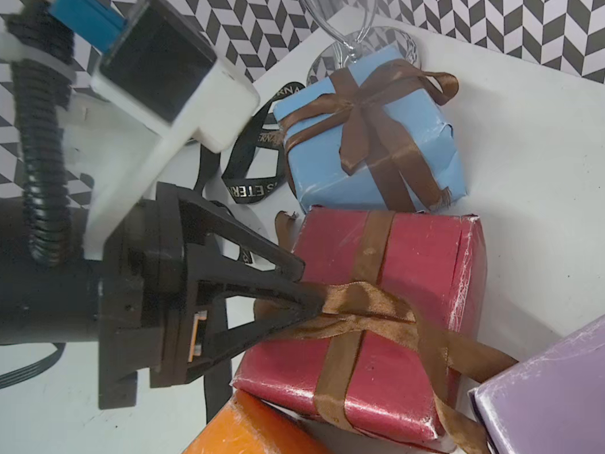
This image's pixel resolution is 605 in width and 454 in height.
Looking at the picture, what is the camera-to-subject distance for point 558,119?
0.357 meters

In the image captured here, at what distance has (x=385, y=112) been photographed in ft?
1.067

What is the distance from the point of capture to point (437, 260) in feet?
0.751

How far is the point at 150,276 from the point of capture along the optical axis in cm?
18.4

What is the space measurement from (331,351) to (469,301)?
0.091 m

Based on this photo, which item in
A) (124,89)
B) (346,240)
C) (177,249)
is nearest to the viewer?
(124,89)

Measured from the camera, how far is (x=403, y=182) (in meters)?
0.320

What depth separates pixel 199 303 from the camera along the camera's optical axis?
0.199m

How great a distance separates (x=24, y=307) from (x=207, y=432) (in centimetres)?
11.9

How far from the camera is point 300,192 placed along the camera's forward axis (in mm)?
324

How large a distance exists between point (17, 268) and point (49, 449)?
0.294 metres

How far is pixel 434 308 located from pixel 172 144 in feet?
0.496

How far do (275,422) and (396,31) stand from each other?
493 millimetres

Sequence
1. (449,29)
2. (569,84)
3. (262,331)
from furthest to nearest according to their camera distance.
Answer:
(449,29) > (569,84) > (262,331)

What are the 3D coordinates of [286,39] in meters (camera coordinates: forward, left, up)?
(0.675, 0.014, 0.275)

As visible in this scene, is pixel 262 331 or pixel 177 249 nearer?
pixel 177 249

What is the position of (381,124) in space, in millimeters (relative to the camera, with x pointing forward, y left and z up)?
(320, -68, 76)

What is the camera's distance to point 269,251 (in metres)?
0.243

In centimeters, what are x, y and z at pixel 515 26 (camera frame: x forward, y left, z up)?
(41.8, -23.8, 20.8)

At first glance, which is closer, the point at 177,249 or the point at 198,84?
the point at 198,84

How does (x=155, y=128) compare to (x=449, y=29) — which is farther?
(x=449, y=29)

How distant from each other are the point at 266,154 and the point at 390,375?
1.185 feet

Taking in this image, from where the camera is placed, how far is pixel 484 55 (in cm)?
46.2
